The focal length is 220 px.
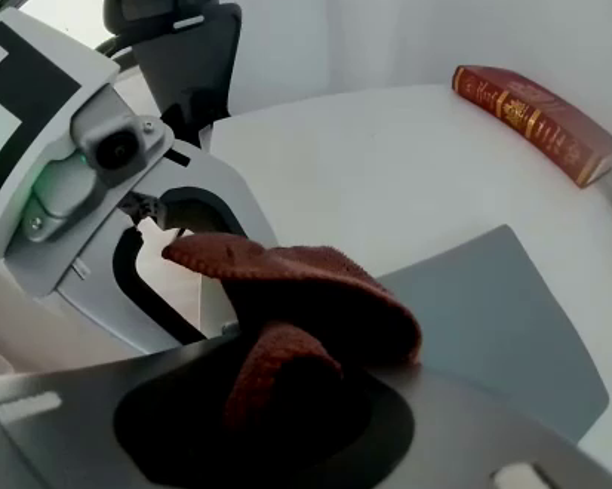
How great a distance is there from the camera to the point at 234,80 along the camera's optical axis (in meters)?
1.016

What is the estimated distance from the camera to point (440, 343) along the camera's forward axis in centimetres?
11.9

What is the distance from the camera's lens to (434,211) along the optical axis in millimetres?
184

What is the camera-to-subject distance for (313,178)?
218mm

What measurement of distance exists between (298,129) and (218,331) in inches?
10.29

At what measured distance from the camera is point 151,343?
88 millimetres

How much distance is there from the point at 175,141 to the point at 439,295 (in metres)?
0.184

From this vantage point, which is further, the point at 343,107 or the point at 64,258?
the point at 343,107

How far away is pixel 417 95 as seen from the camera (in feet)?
1.082

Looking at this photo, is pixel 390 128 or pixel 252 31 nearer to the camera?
pixel 390 128

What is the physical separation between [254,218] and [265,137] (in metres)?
0.198

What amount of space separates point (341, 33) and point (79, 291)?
1.303 m

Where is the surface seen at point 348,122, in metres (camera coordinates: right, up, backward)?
(0.063, 0.165, -0.282)

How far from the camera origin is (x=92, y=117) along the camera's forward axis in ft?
0.184

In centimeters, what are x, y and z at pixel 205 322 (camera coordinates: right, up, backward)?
(-6.9, -5.6, -14.3)

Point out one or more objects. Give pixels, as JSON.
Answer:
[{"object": "cloth", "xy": [298, 286]}, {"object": "notebook", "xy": [509, 317]}]

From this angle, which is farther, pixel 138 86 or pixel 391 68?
pixel 138 86

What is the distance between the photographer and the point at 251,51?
90.6 cm
